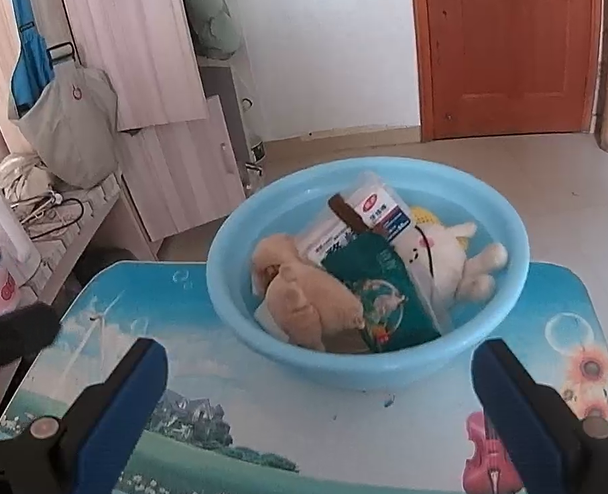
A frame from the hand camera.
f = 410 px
From where this photo was taken, how far away is the crinkly pouch near (x=382, y=294) (m)? Leave out the unit.
0.256
What depth would a depth sensor at the camera report for the white plush rabbit (m)? Leave out the unit.
0.294
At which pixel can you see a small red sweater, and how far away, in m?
small red sweater not visible
Guess how far the spot at (x=19, y=316) is from the lens. [m] Leave out the unit.
0.126
the spot at (x=533, y=275) or the spot at (x=253, y=401) nearer to camera
spot at (x=253, y=401)
